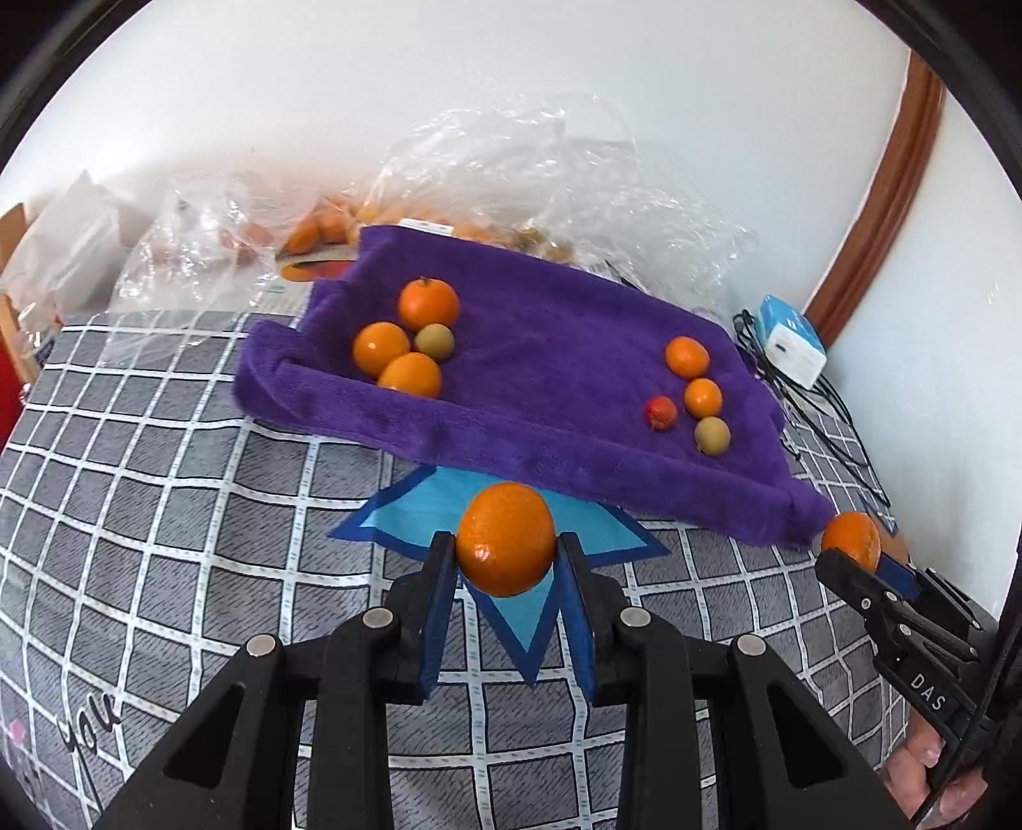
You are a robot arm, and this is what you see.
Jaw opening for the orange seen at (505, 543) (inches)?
1.1
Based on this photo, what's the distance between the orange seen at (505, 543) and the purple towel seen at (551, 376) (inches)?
7.1
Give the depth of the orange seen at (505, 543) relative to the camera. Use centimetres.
10.6
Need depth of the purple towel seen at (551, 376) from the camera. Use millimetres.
266
